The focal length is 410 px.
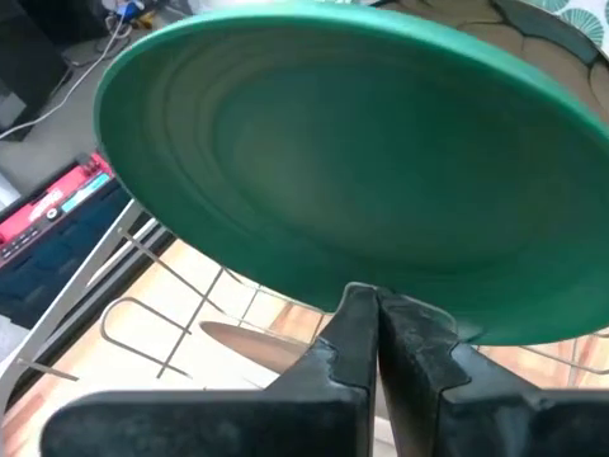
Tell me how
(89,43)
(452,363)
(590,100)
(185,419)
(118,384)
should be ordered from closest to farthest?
(185,419), (452,363), (590,100), (118,384), (89,43)

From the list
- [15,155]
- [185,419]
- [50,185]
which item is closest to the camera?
[185,419]

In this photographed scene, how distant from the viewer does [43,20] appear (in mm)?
2063

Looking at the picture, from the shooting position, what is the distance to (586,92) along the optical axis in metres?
0.194

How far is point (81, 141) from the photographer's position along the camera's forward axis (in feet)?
5.986

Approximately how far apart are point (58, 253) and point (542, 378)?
45.96 inches

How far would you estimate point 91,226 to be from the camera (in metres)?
1.149

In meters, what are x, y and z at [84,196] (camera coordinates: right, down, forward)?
(-0.564, -0.083, 1.103)

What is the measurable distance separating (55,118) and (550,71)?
7.145ft

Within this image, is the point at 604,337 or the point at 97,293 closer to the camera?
the point at 604,337

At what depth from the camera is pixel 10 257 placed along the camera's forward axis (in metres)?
1.047

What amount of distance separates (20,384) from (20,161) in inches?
71.13

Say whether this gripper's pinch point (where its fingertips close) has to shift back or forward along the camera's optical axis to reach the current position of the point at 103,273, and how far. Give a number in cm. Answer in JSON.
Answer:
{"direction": "forward", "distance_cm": 28.3}

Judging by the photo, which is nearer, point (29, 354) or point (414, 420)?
point (414, 420)

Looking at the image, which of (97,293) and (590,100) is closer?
(590,100)

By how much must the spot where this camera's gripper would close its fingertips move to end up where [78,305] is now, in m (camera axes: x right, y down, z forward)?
(-0.219, 0.048, 0.271)

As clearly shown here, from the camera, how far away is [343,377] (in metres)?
0.060

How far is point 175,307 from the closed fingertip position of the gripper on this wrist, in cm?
29.8

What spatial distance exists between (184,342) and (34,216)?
37.89 inches

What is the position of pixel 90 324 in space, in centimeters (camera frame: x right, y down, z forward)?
(-18.7, 8.4, 37.6)

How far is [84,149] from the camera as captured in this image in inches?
70.95

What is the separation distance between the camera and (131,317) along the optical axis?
0.374 metres

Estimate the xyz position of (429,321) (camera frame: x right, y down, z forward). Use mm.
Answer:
(25, 19, 81)

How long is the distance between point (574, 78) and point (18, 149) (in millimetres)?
2189

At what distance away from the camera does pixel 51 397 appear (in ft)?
1.151

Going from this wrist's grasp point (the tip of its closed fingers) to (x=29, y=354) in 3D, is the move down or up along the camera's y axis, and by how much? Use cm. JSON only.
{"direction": "down", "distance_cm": 4.4}

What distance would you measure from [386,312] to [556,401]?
0.178 ft
